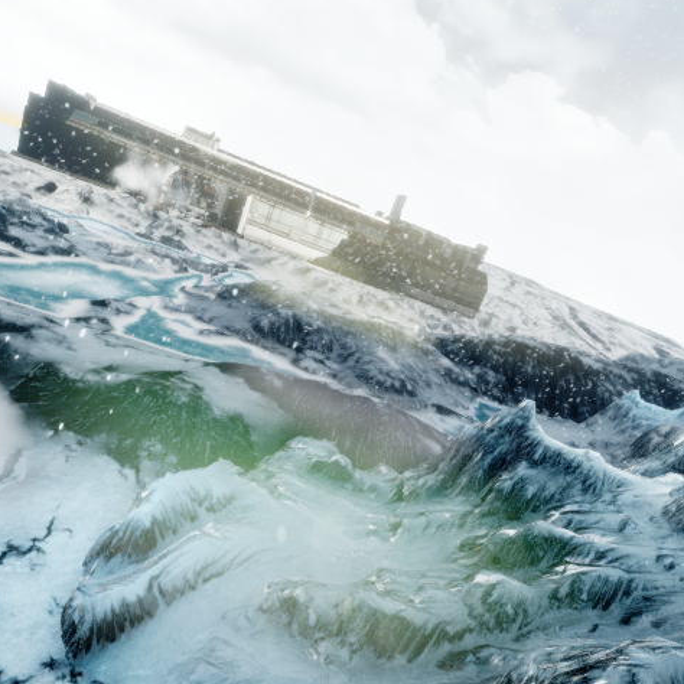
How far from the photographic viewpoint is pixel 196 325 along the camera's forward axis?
50.3ft

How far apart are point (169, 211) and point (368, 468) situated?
25933 millimetres

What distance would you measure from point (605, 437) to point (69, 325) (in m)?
16.6

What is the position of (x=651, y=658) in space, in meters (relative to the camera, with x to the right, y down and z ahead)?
(1.87, 1.91, 2.75)

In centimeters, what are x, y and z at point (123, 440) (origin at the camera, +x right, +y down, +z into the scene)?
(-369, 168, 777)

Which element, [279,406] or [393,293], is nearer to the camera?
[279,406]

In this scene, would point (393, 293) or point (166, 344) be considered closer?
point (166, 344)

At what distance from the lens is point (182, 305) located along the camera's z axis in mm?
16448

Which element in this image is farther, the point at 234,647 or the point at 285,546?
the point at 285,546

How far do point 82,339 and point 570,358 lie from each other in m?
22.4

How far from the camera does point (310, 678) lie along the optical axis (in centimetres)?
430

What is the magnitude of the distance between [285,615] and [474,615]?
2.00 metres

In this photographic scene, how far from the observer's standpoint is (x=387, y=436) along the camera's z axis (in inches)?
414

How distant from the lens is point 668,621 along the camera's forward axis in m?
3.98

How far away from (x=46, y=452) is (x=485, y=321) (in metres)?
33.7

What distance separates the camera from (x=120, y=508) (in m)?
6.61

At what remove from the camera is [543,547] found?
497 centimetres

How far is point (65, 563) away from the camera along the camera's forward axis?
17.9ft

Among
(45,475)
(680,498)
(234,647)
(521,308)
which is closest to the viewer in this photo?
(234,647)

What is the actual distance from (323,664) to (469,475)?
3180 mm

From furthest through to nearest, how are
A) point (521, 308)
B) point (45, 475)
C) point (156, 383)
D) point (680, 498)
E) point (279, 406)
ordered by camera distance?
point (521, 308), point (279, 406), point (156, 383), point (45, 475), point (680, 498)

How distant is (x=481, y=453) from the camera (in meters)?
6.69

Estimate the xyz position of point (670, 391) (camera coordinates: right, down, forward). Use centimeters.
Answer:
(1838, 281, 2579)
